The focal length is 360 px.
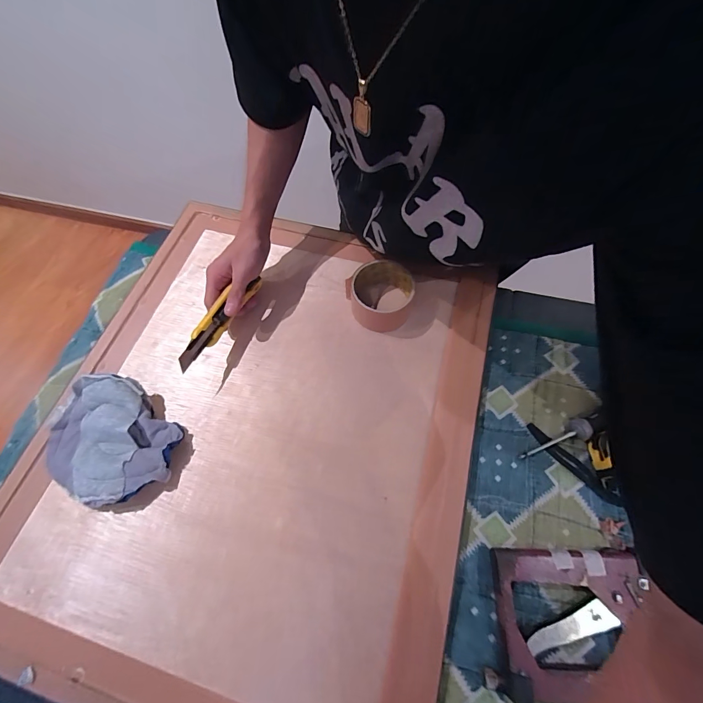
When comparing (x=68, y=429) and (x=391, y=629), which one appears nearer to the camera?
(x=391, y=629)

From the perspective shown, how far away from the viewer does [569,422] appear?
43.1 cm

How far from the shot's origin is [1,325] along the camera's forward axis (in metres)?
1.42

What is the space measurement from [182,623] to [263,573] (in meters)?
0.08

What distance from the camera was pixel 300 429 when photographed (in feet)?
1.42

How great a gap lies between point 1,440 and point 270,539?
1.39m

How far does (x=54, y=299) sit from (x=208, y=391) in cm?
151.1

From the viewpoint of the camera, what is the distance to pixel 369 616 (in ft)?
1.14

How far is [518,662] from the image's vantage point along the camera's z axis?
0.32 m

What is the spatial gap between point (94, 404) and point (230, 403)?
153 millimetres

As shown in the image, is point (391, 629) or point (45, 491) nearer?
point (391, 629)

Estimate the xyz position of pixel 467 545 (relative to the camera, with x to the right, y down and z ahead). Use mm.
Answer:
(124, 207, 382)

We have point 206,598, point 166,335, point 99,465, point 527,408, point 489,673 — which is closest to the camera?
point 489,673

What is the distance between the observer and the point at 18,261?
5.183 ft

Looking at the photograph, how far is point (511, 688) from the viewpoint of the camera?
0.31 m

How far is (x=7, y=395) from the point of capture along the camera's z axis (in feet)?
4.20

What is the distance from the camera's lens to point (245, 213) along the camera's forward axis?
459 mm

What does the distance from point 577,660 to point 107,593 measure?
1.521 feet

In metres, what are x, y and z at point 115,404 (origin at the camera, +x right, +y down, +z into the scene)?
(-0.273, 0.062, 0.414)

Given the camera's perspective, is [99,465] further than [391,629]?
Yes

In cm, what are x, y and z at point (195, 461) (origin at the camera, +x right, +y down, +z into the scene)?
(-18.3, 12.8, 42.0)

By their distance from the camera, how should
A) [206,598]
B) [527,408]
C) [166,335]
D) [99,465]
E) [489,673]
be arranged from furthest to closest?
[166,335]
[527,408]
[99,465]
[206,598]
[489,673]

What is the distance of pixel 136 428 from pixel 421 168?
40.4 centimetres
